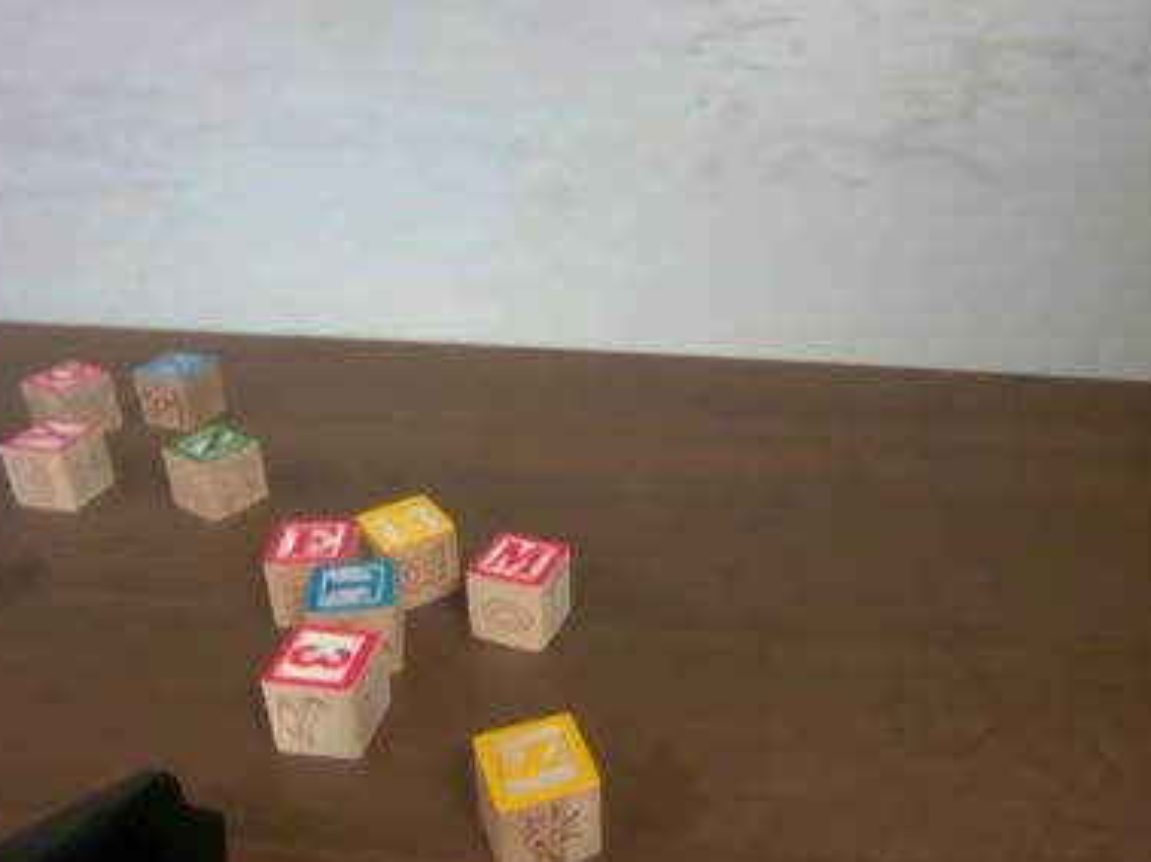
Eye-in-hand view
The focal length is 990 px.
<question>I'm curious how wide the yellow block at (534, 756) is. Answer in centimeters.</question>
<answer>3.1cm.</answer>
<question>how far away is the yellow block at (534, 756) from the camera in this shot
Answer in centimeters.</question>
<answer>28.7cm.</answer>
